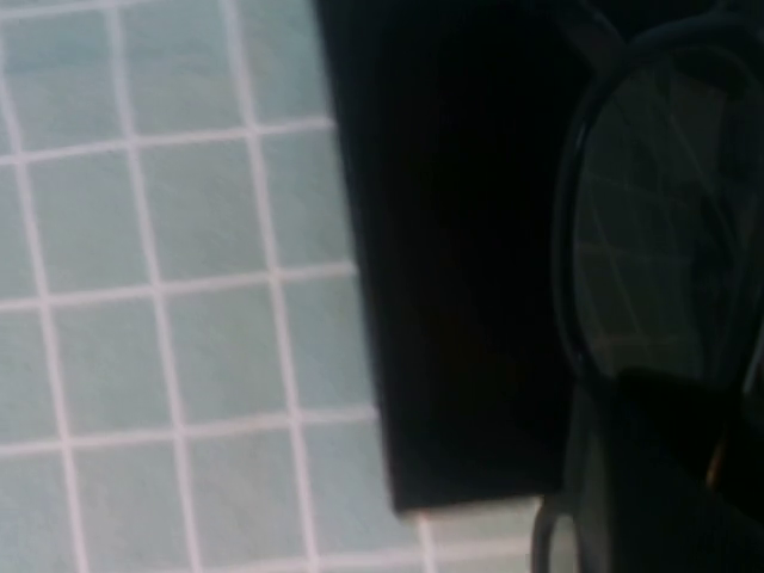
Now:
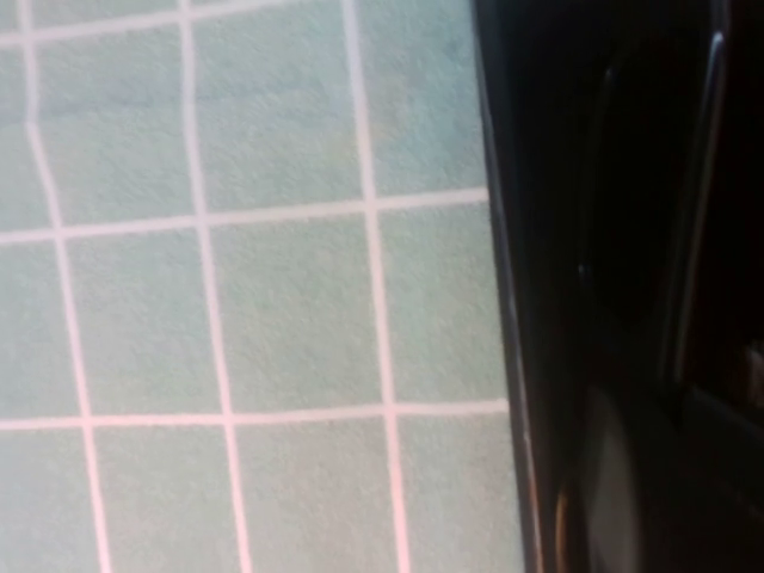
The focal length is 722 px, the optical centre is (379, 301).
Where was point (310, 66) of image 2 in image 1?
[204, 35]
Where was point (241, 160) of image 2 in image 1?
[158, 100]
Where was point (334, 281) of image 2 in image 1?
[228, 182]
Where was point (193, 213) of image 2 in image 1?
[124, 136]
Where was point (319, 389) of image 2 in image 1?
[221, 259]
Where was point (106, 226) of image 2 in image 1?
[57, 150]
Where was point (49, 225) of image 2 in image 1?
[12, 151]
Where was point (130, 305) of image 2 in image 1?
[77, 207]
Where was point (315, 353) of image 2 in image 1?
[217, 234]
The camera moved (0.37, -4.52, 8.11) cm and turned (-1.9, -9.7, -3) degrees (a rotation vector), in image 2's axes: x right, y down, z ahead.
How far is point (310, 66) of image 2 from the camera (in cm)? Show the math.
Match in image 1: (204, 35)
Lens distortion: small
Corrected for the turn = (204, 35) rotated by (1.9, 9.7, 3) degrees = (342, 9)
Shift in y = 9 − 66 = -57 px
Pixels from centre = 9 − 301 = -292 px
Depth = (focal length × move down − pixels from centre × move ahead) ÷ shift = (722 × (-4.52) − (-292) × 8.11) ÷ (-57) = (-3263.44 − (-2368.12)) ÷ (-57) = -895.32 ÷ (-57) = 15.7 cm
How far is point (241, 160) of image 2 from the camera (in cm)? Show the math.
Match in image 1: (158, 100)
Lens distortion: small
Corrected for the turn = (158, 100) rotated by (1.9, 9.7, 3) degrees = (296, 74)
Shift in y = 74 − 160 = -86 px
Pixels from centre = 74 − 301 = -227 px
Depth = (focal length × move down − pixels from centre × move ahead) ÷ shift = (722 × (-4.52) − (-227) × 8.11) ÷ (-86) = (-3263.44 − (-1840.97)) ÷ (-86) = -1422.47 ÷ (-86) = 16.5 cm
